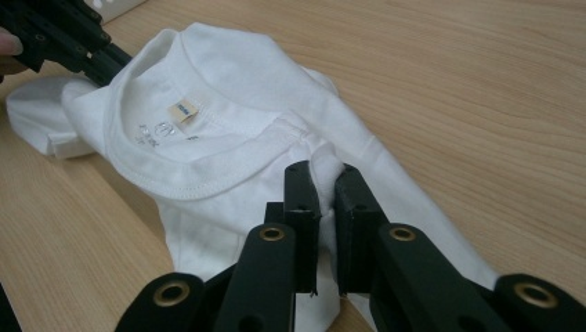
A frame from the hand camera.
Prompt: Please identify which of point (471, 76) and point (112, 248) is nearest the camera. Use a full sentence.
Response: Between point (471, 76) and point (112, 248), the one more in the foreground is point (112, 248).

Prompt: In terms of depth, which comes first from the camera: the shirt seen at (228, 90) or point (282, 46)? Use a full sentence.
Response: When the shirt seen at (228, 90) and point (282, 46) are compared by distance to the camera, the closer is the shirt seen at (228, 90).

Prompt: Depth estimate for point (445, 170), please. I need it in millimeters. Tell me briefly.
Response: The distance between the lens and point (445, 170) is 166 mm.

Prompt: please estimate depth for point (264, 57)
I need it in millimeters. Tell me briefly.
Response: Along the camera's viewing axis, point (264, 57) is 181 mm out.

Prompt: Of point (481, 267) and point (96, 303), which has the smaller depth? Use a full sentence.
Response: Between point (96, 303) and point (481, 267), the nearer to the camera turns out to be point (481, 267).

